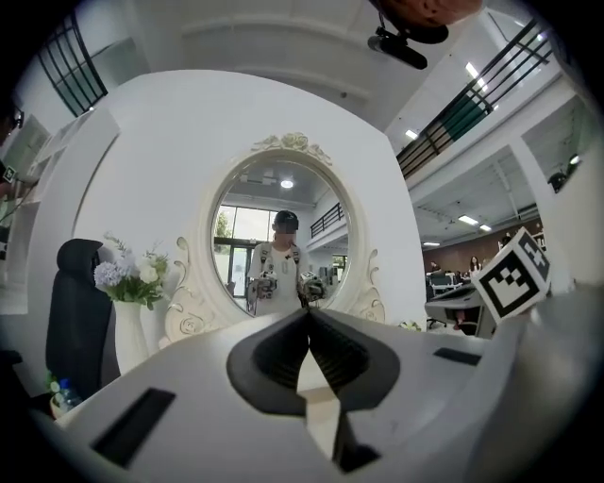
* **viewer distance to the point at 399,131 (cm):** 286.8
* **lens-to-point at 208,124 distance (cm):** 42.3
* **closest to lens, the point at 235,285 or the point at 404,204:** point at 235,285
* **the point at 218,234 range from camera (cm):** 37.1
